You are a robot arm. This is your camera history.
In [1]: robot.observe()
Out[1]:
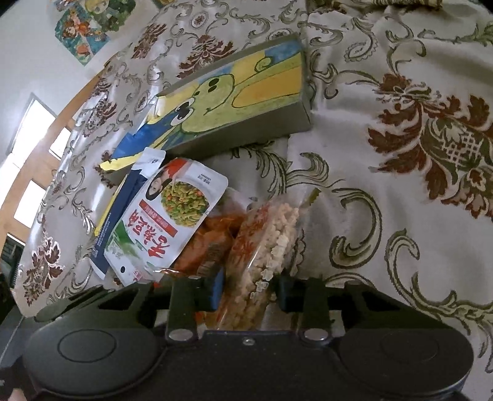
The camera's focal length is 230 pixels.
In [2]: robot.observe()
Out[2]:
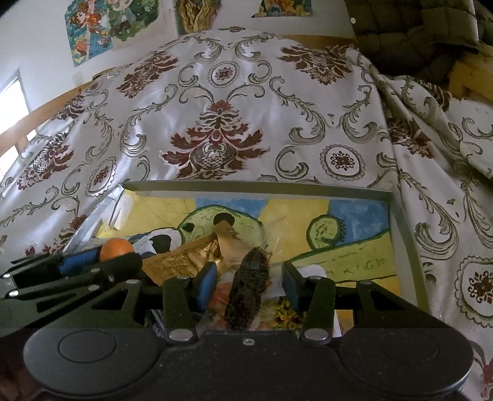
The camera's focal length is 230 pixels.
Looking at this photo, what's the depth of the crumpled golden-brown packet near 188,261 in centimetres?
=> about 19.3 centimetres
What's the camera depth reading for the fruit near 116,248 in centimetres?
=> about 16.2 centimetres
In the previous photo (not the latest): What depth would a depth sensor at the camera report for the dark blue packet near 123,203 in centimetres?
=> about 25.3 centimetres
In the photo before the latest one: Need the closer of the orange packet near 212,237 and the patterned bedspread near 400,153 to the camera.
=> the patterned bedspread
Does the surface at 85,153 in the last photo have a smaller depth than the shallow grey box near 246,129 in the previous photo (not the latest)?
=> nope
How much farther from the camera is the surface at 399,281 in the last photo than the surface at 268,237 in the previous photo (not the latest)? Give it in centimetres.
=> 3.6 centimetres
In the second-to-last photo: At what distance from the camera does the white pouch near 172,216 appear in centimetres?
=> about 22.3 centimetres
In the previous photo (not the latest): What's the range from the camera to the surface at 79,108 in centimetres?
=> about 66.5 centimetres
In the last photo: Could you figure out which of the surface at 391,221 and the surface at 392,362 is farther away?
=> the surface at 391,221
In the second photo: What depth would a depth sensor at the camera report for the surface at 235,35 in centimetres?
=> about 45.0 centimetres
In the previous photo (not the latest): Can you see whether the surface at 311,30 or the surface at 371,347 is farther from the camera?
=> the surface at 311,30
